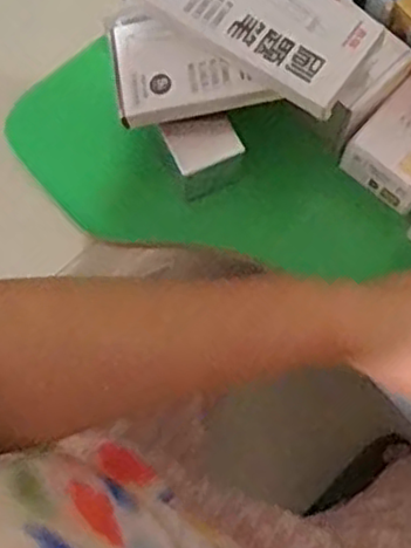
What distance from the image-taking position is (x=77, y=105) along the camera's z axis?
1.715 ft

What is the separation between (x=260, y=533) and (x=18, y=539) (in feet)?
1.061

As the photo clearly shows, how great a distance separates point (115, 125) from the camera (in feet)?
1.745

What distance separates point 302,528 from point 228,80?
360 mm

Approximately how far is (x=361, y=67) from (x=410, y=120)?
0.059 m

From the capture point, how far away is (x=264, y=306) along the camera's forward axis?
0.446 metres

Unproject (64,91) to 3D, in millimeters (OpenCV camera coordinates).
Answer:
(-95, -123, 518)

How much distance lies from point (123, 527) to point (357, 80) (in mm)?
287

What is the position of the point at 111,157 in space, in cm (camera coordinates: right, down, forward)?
(-6.5, -8.1, 53.7)

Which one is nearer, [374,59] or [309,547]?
[374,59]

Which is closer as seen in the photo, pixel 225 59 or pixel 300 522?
pixel 225 59

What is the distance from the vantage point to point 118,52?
474mm

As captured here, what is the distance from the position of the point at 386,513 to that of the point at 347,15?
0.402 metres

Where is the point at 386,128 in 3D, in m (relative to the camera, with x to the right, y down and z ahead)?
(0.115, -0.092, 0.494)

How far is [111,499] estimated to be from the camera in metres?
0.451

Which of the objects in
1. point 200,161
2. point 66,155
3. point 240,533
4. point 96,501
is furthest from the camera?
point 240,533

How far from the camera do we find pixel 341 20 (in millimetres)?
446

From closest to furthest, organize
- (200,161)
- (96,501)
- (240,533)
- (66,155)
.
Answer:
(96,501), (200,161), (66,155), (240,533)

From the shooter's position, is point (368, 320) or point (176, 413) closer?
point (368, 320)

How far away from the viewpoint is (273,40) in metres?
0.443

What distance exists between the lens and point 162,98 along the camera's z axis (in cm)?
46.5

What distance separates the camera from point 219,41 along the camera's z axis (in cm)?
45.1

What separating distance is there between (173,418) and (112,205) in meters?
0.199
